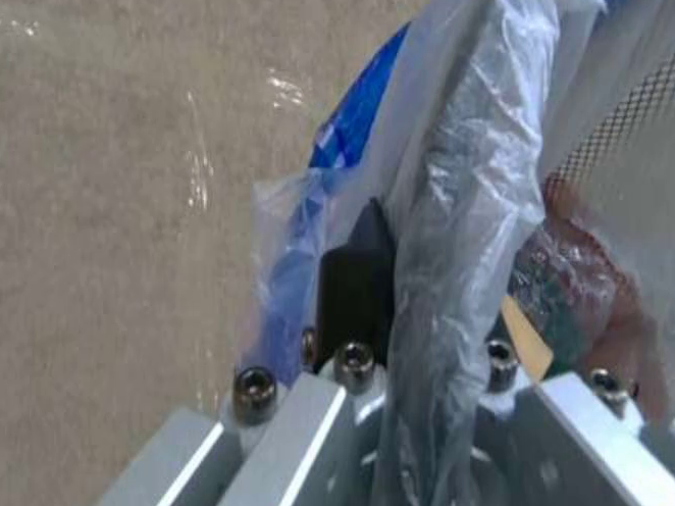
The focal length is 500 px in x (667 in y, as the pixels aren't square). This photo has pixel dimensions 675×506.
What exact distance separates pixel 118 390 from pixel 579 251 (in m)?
0.391

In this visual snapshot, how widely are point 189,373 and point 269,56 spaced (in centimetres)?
31.7

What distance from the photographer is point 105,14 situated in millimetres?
555

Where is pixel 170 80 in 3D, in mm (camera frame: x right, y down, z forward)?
(-187, -147, 565)

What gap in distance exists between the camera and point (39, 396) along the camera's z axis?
42.3 centimetres

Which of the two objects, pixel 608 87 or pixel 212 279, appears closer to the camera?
pixel 608 87

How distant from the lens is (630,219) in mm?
200

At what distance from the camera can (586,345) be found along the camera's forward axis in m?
0.211

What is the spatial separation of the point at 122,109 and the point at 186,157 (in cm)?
7.4

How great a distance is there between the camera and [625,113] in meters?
0.176

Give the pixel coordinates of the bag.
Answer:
[490, 109]

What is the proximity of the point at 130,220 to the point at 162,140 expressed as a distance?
0.261ft

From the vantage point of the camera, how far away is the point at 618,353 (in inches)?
8.40

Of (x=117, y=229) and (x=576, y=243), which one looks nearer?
(x=576, y=243)

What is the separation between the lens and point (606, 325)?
21.3 centimetres

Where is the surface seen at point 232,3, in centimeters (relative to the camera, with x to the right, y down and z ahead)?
(-13.1, -23.8, 63.3)

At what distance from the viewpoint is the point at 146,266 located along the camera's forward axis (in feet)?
1.614

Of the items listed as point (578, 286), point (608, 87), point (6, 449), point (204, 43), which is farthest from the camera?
point (204, 43)
